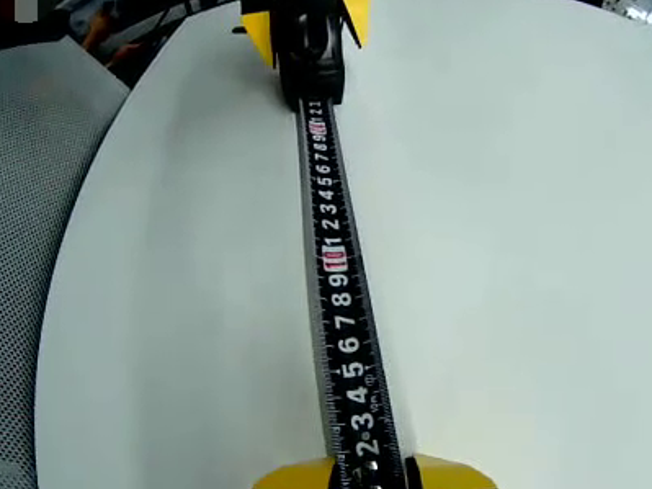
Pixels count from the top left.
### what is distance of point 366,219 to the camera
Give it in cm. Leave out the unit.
17.7

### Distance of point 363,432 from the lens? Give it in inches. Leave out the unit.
4.2

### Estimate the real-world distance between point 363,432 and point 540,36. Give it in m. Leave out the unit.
0.464

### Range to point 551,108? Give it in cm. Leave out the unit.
22.3

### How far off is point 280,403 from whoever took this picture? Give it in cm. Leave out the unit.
13.2

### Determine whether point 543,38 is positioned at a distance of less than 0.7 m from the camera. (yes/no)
Yes.

